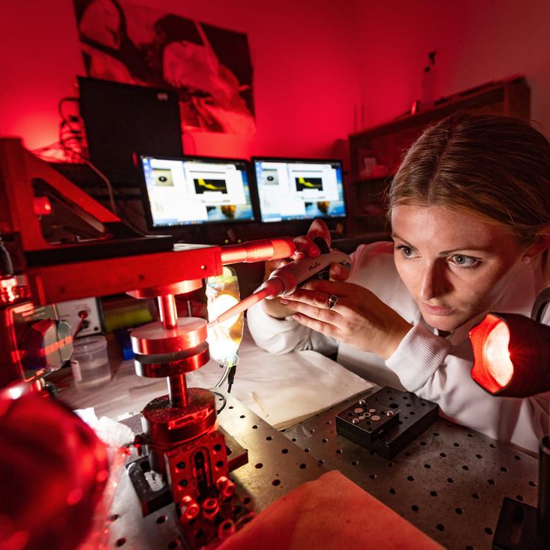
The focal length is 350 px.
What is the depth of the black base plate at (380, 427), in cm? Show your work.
Edges: (336, 430), (439, 410)
True span ≈ 17.4 cm
Span in pixels = sqrt((439 - 336)^2 + (430 - 410)^2) = 105 px
Depth = focal length * true span / span in pixels = 350 * 17.4 / 105 = 58.0 cm
